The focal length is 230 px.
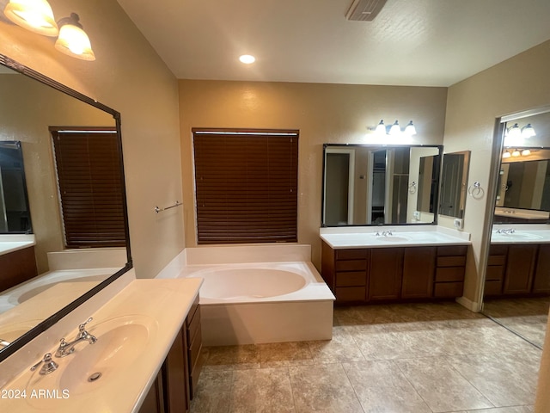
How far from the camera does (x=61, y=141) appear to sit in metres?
1.07

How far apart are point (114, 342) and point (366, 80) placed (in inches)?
129

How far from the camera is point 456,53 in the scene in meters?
2.11

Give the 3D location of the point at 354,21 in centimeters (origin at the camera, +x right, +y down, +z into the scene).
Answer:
(58, -135, 165)

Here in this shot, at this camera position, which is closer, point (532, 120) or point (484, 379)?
point (484, 379)

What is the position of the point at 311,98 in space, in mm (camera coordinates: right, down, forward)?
(446, -1316, 2752)

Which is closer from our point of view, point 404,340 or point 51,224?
point 51,224

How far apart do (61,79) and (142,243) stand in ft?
3.66

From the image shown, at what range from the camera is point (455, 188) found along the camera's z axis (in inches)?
111

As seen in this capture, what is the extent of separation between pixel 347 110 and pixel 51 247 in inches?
117

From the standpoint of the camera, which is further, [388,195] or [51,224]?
[388,195]

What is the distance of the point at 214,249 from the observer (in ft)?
9.40

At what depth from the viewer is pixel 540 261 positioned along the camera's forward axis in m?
2.35

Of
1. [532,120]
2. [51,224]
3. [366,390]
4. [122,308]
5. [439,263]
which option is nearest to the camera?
[51,224]

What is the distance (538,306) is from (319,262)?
239 centimetres

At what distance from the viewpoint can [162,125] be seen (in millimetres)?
2176

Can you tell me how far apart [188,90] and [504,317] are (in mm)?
4327

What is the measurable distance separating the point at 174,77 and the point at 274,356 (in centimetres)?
301

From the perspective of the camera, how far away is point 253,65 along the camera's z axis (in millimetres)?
2309

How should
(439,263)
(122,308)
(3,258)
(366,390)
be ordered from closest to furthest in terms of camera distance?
(3,258) → (122,308) → (366,390) → (439,263)

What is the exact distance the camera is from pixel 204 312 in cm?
204

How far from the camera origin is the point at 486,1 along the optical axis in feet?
4.83

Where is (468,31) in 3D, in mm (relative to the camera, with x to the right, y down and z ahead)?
(1520, -1372, 1770)
